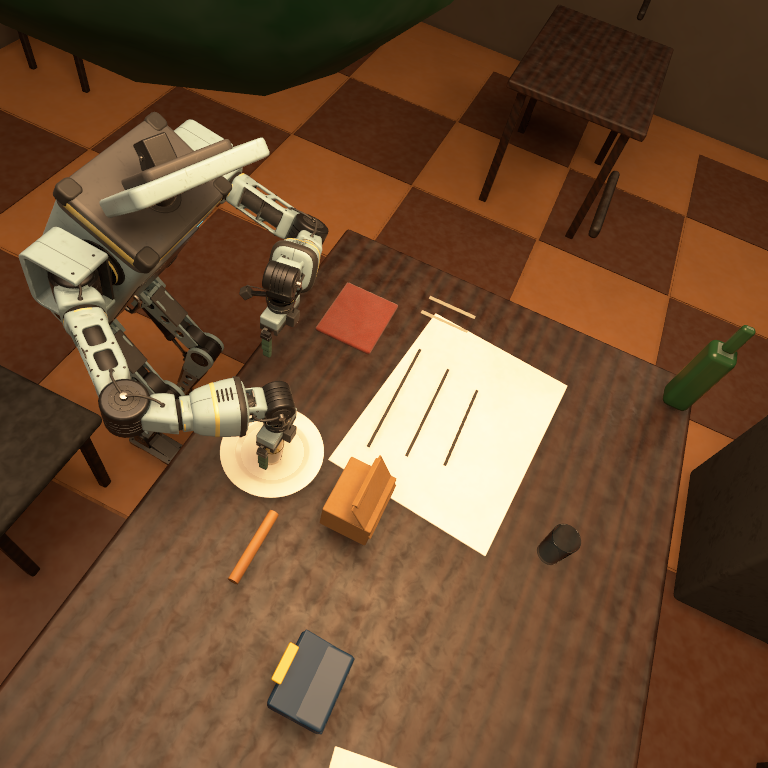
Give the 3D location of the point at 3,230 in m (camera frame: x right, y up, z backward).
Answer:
(-1.758, 0.709, -2.767)

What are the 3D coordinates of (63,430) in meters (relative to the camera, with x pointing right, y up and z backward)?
(-0.966, -0.140, -1.806)

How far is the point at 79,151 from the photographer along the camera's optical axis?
3.143 metres

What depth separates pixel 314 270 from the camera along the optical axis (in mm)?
1407

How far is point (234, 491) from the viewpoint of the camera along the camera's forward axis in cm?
145.6

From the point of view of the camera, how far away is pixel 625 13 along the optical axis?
399.9 centimetres

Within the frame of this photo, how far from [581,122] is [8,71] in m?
3.576

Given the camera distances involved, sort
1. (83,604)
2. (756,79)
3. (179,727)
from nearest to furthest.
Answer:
(179,727), (83,604), (756,79)

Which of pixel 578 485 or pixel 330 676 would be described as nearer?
pixel 330 676

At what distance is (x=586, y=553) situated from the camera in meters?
1.521

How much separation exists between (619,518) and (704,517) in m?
1.008

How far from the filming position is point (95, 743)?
113.7 cm

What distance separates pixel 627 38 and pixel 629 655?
10.738ft

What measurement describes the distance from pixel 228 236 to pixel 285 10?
2.991 metres

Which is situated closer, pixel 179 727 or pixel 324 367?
pixel 179 727

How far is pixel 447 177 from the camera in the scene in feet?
11.632

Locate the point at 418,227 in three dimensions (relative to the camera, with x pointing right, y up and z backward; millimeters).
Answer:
(188, 851, -3258)

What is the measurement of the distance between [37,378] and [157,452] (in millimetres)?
602

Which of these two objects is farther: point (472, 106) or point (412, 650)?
point (472, 106)

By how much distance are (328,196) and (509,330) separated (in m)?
1.764

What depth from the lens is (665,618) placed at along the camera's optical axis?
2.269 metres

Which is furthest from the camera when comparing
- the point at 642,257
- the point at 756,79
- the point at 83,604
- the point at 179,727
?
the point at 756,79

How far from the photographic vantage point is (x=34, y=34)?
21.0 centimetres
